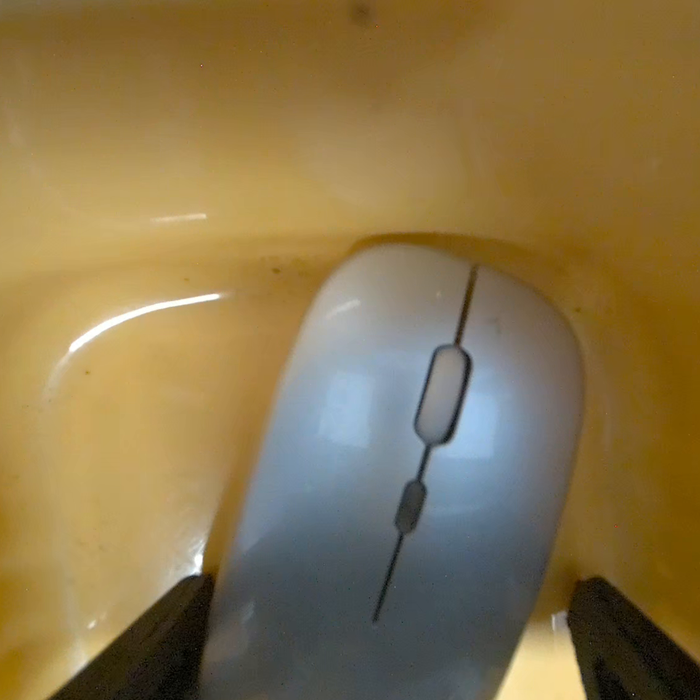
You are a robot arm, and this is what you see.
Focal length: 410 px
Give the straight-line distance between the mouse @ [381, 571] and the tool tip.
The mouse @ [381, 571] is 2.4cm away.
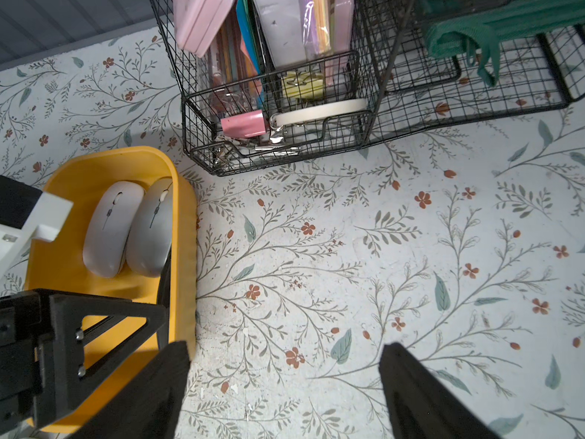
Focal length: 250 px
Give the straight-line distance between the mustard-yellow rounded plastic storage box @ [87, 174] and the tool tip.
The mustard-yellow rounded plastic storage box @ [87, 174] is 32.0cm away.
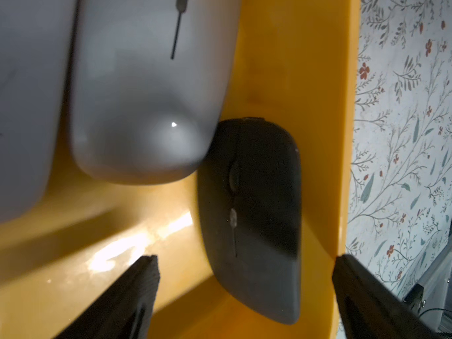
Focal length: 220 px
Give the straight-line distance between the silver mouse @ [158, 15] and the tool tip.
The silver mouse @ [158, 15] is 9.6cm away.
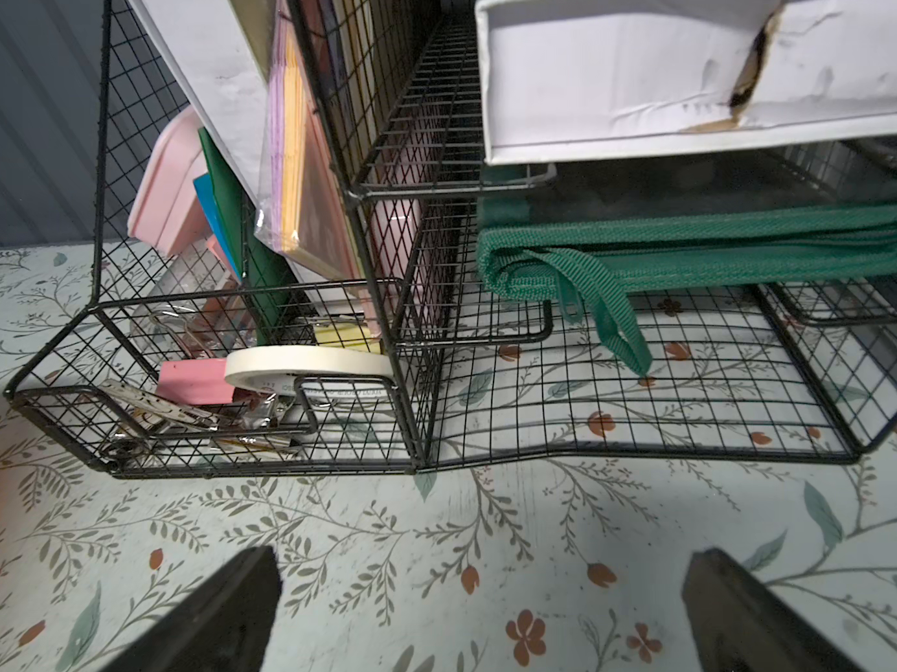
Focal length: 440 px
Give the straight-line distance between the storage box @ [649, 48] and the tool tip.
The storage box @ [649, 48] is 13.5cm away.
